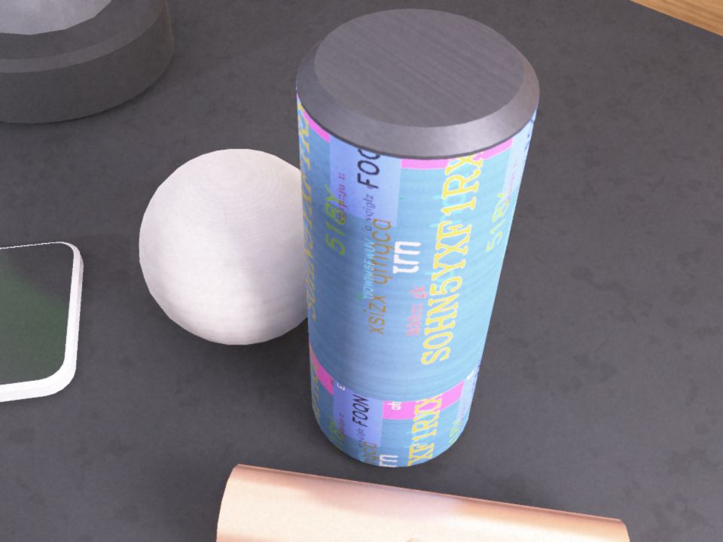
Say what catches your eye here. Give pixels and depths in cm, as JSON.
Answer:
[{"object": "can", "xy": [406, 221], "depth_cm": 16.9}]

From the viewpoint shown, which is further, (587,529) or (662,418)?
(662,418)

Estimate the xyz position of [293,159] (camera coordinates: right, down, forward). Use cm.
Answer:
(-3.1, -5.0, 35.5)

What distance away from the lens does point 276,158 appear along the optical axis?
10.35 inches

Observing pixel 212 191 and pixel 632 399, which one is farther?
pixel 632 399

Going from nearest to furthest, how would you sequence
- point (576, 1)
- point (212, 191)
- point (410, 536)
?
point (410, 536) → point (212, 191) → point (576, 1)

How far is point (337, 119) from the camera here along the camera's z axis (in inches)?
6.28

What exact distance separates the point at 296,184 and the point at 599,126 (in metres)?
0.185

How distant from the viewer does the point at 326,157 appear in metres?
0.166

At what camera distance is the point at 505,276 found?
0.309 metres

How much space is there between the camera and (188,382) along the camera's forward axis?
27.4cm

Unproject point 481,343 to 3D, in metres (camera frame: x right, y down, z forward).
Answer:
(0.034, 0.020, 0.222)

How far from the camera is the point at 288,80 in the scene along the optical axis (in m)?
0.395

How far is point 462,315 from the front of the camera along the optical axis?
0.198m

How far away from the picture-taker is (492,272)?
0.644 feet

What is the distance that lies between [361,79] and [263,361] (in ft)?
0.459

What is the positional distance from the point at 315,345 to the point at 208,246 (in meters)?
0.046

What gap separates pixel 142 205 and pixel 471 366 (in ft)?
0.568
